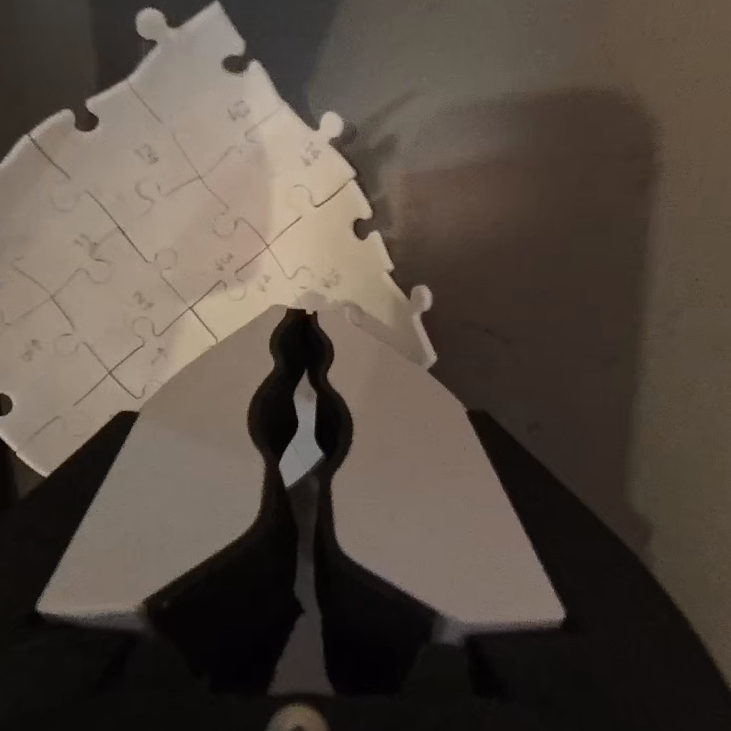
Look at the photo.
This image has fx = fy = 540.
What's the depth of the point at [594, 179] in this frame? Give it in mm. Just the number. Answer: 112
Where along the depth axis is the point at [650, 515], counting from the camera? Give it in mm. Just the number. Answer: 110
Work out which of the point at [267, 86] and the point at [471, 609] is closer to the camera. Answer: point at [471, 609]
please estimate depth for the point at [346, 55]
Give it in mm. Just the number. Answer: 140
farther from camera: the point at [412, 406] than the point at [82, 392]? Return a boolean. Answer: false
